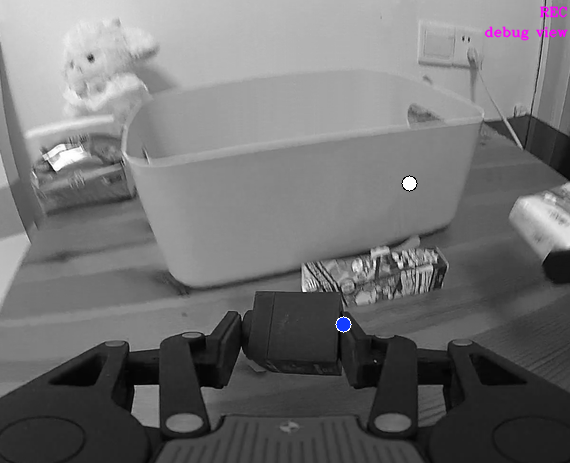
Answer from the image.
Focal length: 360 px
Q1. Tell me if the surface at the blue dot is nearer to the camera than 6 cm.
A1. nope

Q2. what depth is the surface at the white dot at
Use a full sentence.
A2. The surface at the white dot sits 26.1 cm from the camera.

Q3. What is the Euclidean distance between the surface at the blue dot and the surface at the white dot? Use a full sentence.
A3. Going straight from the surface at the blue dot to the surface at the white dot covers 16.8 cm.

